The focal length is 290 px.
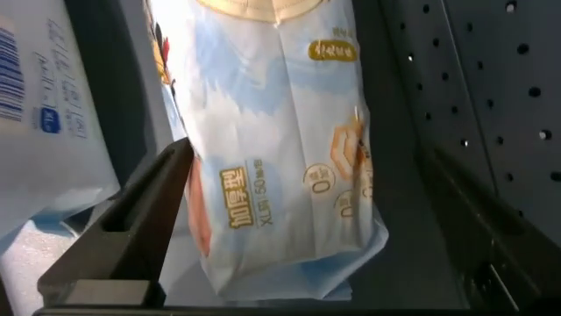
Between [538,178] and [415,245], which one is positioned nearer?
[538,178]

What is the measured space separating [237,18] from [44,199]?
90 mm

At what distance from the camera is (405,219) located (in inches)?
9.12

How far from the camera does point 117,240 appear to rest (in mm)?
77

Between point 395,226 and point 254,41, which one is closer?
point 254,41

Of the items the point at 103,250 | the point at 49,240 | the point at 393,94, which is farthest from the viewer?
the point at 393,94

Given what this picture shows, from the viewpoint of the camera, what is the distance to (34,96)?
0.100 metres

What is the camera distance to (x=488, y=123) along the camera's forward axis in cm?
18.7

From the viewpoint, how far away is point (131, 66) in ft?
0.568

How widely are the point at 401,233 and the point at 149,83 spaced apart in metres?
0.212

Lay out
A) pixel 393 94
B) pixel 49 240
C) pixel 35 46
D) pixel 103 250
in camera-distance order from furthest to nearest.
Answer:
pixel 393 94, pixel 49 240, pixel 35 46, pixel 103 250

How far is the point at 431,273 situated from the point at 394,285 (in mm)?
38

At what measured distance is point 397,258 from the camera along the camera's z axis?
0.230m

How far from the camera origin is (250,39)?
94 mm

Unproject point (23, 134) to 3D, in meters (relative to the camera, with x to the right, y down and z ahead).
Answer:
(-0.080, -0.007, 0.092)

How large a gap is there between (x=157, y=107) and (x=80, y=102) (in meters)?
0.048

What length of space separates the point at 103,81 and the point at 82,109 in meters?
0.049

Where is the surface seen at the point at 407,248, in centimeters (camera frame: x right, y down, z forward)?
(10.4, 7.3, 23.2)

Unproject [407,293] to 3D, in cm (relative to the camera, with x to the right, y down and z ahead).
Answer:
(10.4, 10.8, 23.1)

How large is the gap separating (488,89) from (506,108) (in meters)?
0.015

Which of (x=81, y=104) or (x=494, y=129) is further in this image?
(x=494, y=129)

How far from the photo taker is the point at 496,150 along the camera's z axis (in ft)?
0.619

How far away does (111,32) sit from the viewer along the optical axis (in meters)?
0.172
